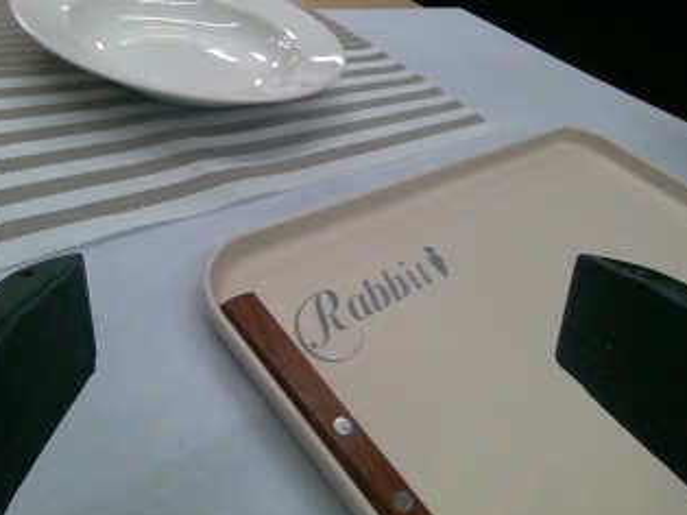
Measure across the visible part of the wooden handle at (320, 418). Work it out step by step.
True size ≈ 1.3 cm
Edge pixels: (311, 427), (339, 403)
Size in pixels = sqrt((339 - 311)^2 + (427 - 403)^2) = 37 px
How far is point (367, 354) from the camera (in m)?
0.190
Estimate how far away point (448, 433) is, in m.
0.175
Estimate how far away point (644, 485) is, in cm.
17.8
